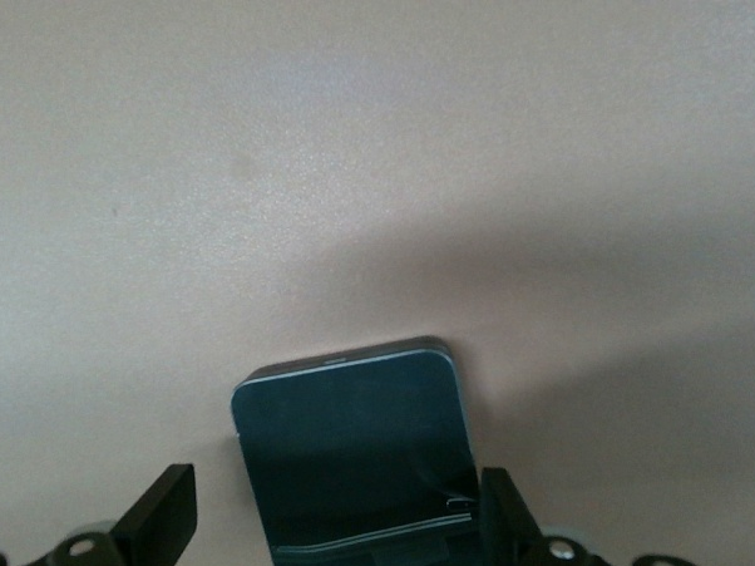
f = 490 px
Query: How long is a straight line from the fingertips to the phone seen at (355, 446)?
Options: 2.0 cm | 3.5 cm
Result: 2.0 cm
